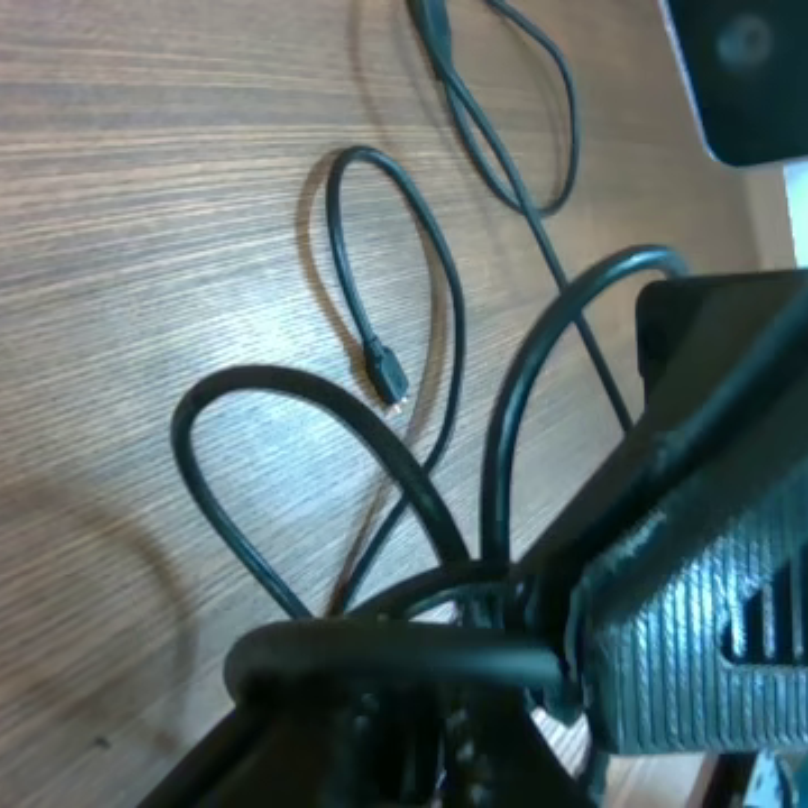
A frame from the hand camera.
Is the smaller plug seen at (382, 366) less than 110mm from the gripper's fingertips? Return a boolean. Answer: false
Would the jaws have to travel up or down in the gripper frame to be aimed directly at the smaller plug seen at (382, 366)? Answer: down
